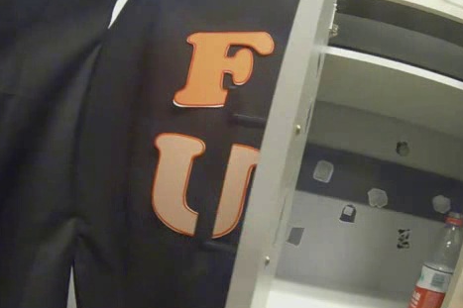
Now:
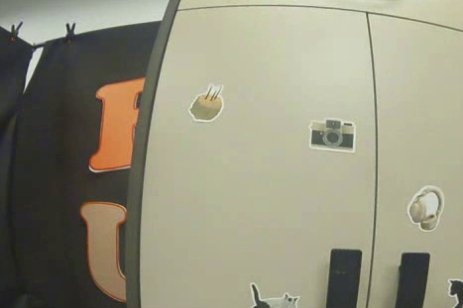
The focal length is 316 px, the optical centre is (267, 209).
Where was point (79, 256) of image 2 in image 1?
[141, 185]
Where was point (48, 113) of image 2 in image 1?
[132, 46]
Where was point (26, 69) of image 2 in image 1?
[113, 8]
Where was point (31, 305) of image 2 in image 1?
[75, 234]
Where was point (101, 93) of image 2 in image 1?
[193, 39]
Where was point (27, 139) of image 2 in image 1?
[106, 67]
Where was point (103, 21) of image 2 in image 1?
out of view
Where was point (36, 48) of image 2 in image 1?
out of view
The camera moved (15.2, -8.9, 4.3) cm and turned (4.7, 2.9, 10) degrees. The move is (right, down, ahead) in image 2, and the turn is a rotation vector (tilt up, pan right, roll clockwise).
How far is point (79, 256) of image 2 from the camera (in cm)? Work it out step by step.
Same point in image 1: (141, 185)
Lens distortion: too large to triangulate
Depth by eye ≈ 83.5 cm
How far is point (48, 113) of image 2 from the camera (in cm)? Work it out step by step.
Same point in image 1: (132, 46)
Lens distortion: too large to triangulate
Depth by eye ≈ 85.1 cm
